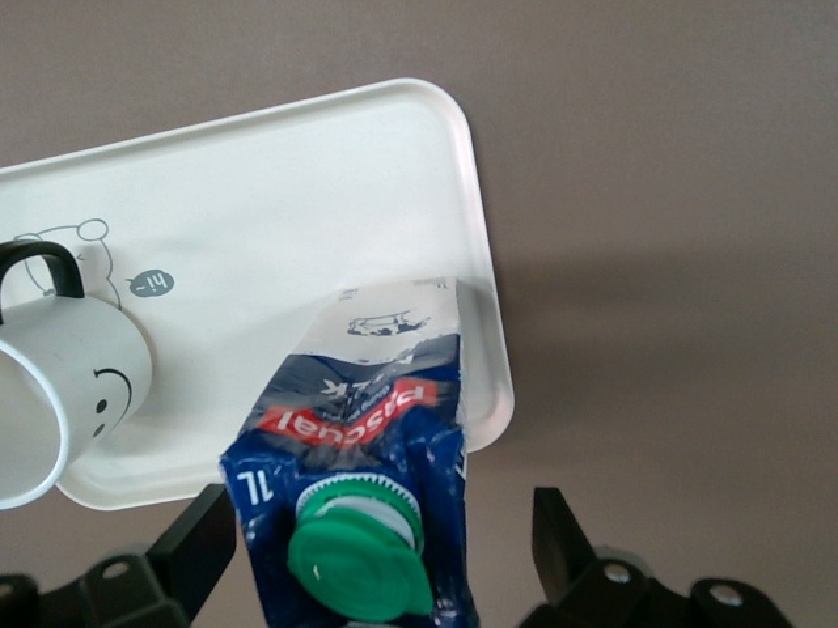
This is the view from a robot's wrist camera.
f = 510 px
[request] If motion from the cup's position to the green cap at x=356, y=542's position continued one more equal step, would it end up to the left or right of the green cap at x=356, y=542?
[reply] right
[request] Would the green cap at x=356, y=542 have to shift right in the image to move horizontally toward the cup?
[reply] no
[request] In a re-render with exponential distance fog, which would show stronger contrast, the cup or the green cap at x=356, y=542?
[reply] the green cap
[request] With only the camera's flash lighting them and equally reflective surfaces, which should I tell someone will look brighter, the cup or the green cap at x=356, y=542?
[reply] the green cap
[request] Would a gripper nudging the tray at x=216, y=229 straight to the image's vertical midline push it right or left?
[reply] right
